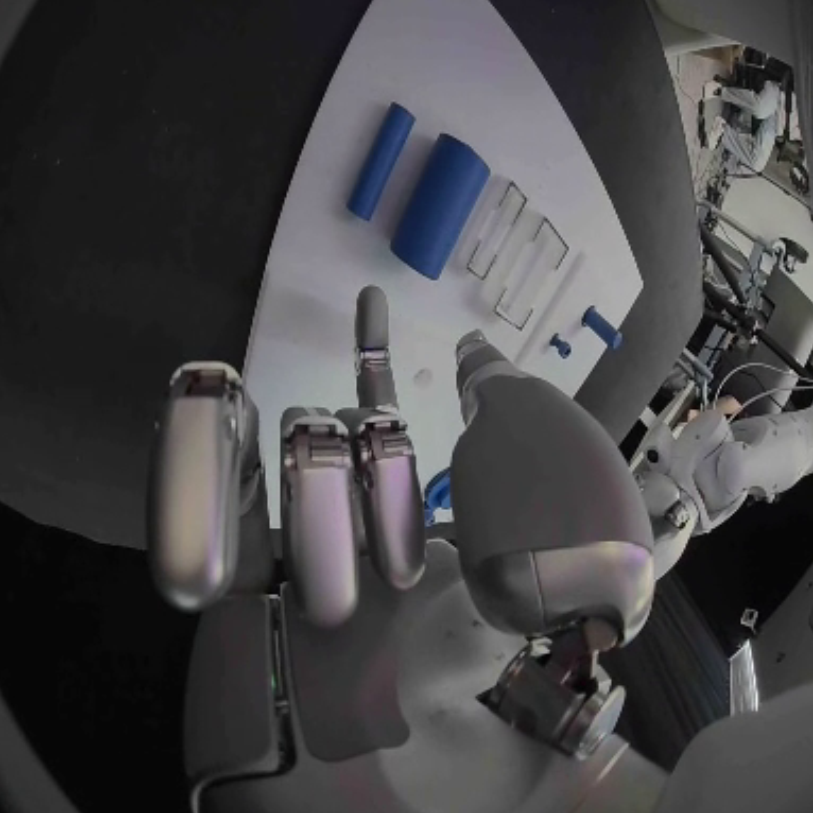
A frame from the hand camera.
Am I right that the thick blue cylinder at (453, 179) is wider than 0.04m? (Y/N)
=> N.
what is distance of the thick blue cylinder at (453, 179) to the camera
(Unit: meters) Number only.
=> 0.132
